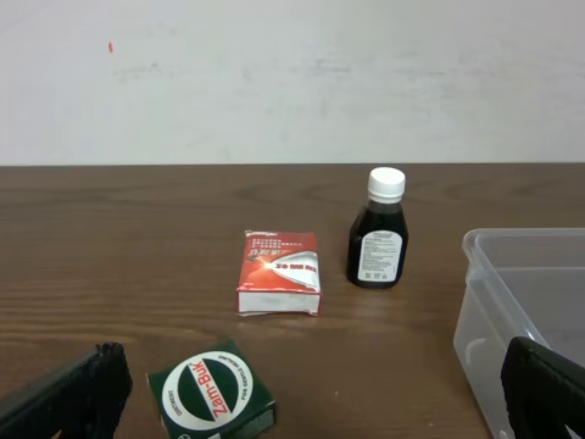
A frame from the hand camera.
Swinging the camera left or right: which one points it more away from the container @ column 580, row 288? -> Left.
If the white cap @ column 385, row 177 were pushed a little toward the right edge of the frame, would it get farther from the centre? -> Yes.
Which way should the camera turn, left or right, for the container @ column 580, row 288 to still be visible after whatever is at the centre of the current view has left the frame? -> Right.
